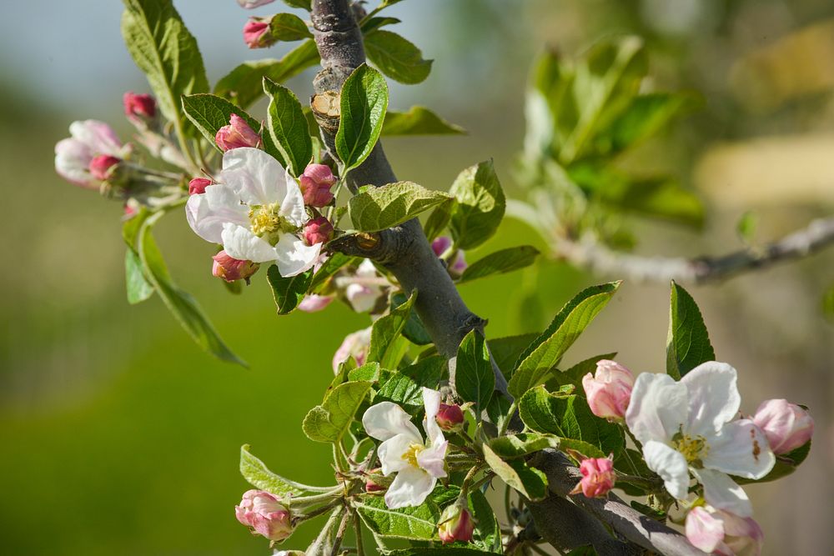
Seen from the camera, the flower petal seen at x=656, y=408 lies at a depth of 28.4 cm.
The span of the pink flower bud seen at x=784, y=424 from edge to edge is 1.5 cm.
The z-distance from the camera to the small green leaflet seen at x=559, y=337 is 30.5 cm.
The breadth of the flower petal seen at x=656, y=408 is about 1.4 cm.
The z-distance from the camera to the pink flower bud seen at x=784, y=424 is 29.7 cm.
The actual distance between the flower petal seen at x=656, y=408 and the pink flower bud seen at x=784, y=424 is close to 3.8 cm.
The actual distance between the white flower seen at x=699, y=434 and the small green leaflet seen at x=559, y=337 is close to 4.3 cm.
